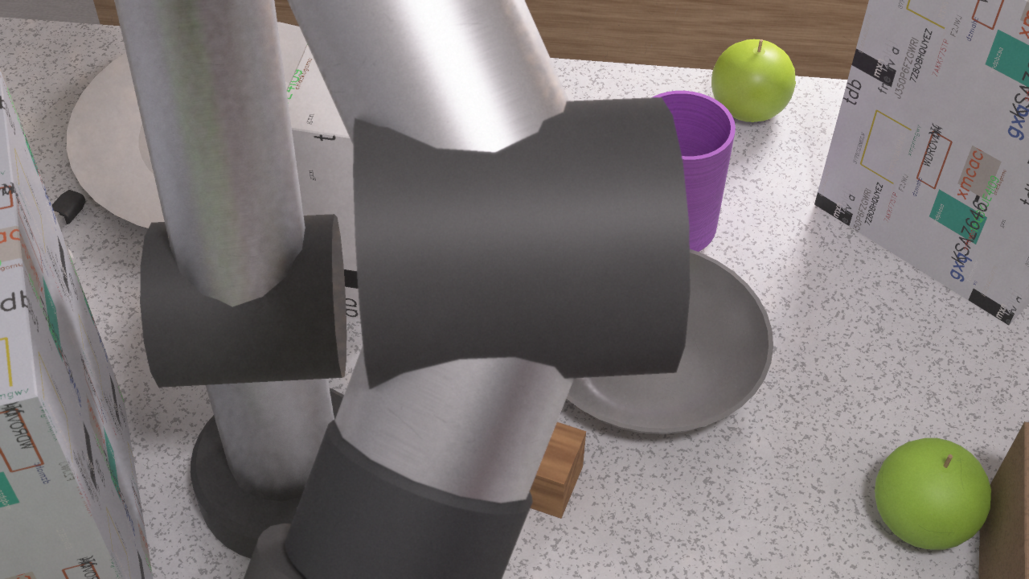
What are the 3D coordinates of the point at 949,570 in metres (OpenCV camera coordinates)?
(0.253, 0.164, 0.777)

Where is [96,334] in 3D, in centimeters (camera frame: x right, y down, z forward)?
(-24.3, 2.6, 77.8)

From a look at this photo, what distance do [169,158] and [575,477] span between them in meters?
0.335

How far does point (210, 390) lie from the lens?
0.701 metres

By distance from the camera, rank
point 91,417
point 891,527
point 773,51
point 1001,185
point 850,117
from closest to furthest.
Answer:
point 91,417
point 891,527
point 1001,185
point 850,117
point 773,51

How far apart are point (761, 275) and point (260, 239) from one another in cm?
42.2

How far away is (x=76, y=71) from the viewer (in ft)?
3.429

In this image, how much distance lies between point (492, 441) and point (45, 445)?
0.240 meters

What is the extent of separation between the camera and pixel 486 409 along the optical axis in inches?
14.88

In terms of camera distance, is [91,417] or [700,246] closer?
[91,417]

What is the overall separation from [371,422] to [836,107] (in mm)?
727

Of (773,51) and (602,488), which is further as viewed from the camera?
(773,51)

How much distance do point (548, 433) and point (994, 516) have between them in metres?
0.461

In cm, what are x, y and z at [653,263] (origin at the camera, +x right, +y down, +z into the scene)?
(3.8, -0.7, 36.4)

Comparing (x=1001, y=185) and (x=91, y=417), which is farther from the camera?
(x=1001, y=185)

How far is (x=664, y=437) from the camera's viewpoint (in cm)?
83.3

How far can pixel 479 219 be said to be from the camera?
36.0 centimetres

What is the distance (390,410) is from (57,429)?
0.221 meters

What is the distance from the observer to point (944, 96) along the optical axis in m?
0.821

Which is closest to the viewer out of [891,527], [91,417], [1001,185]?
[91,417]

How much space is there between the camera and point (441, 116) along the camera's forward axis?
0.368 m

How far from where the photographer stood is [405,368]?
14.86 inches

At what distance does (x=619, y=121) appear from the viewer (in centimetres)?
37.7
